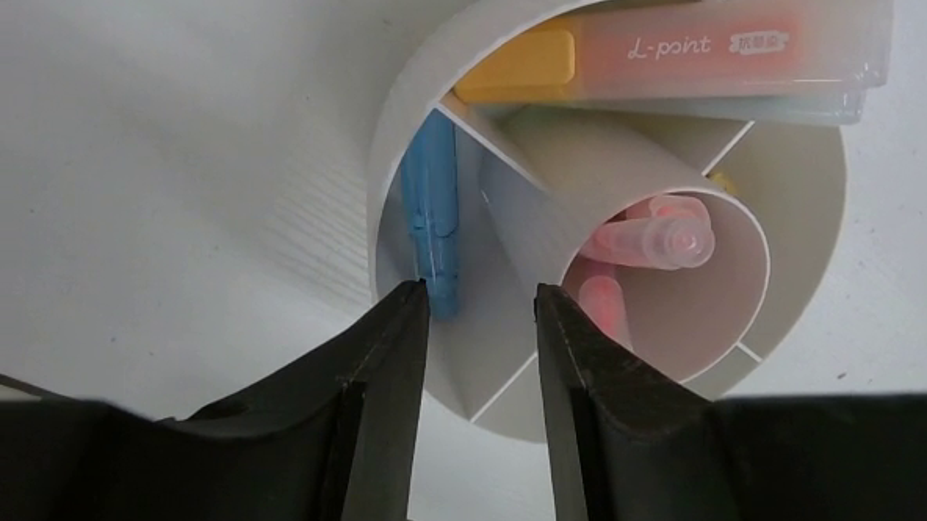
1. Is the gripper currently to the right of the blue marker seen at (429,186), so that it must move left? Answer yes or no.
Yes
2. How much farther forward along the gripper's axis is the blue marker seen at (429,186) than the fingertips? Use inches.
2.1 inches
